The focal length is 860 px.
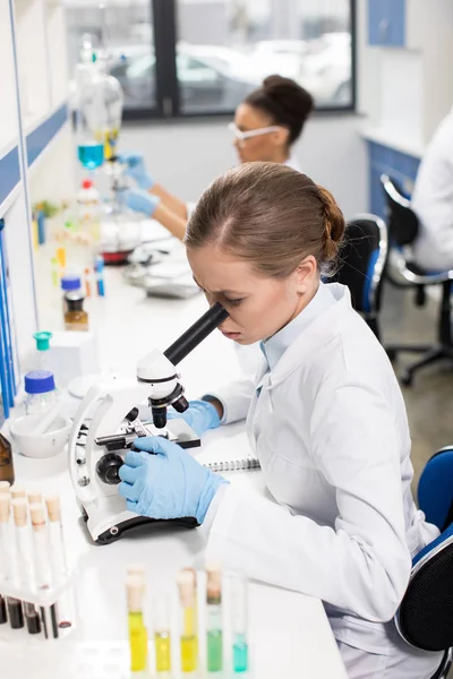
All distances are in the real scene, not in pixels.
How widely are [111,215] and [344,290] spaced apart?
1925 millimetres

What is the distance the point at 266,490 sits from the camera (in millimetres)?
1384

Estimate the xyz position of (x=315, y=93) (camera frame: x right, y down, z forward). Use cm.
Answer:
(57, -158, 554)

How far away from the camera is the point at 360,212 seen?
222 inches

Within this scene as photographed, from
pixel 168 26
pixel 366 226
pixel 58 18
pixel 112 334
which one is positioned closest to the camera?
pixel 112 334

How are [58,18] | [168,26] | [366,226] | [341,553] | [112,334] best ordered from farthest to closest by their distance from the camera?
[168,26]
[58,18]
[366,226]
[112,334]
[341,553]

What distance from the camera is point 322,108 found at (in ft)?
18.0

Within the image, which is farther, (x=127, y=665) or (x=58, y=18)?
(x=58, y=18)

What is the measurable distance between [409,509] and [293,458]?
0.73 ft

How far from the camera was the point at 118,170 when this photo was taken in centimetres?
300

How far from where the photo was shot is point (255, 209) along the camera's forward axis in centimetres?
123

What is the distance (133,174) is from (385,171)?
8.09 ft

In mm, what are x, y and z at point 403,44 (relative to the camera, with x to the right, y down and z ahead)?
(942, -1569, 4578)

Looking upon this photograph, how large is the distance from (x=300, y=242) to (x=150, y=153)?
168 inches

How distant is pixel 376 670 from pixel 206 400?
0.61 meters

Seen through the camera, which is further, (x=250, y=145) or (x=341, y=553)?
(x=250, y=145)

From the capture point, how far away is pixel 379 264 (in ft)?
8.79

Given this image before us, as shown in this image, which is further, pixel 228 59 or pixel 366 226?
pixel 228 59

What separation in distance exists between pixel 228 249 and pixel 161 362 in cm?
19

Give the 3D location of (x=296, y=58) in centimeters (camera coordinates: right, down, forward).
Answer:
(45, -180, 551)

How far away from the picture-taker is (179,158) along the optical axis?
5.41 meters

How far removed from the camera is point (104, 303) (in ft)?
8.18

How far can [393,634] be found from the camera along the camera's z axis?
1238 millimetres
